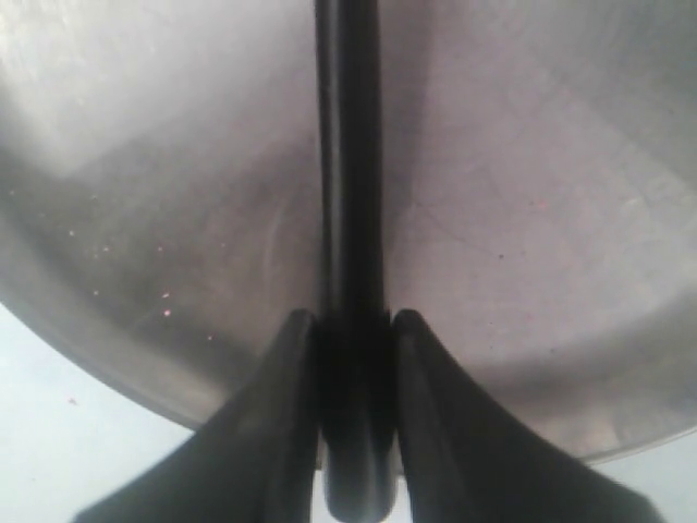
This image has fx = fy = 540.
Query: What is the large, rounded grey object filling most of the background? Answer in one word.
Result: Bowl
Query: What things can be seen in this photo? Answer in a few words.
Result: A long black stick-like object, a grey bowl, dark gripper fingers, a pale surface
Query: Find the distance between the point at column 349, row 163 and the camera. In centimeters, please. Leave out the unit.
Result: 11.7
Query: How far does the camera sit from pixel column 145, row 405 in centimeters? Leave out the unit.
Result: 14.6
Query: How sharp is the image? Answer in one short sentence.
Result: The image is somewhat blurry, especially around the gripper fingers at the bottom.
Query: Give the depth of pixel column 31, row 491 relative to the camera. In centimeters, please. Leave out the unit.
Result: 18.2
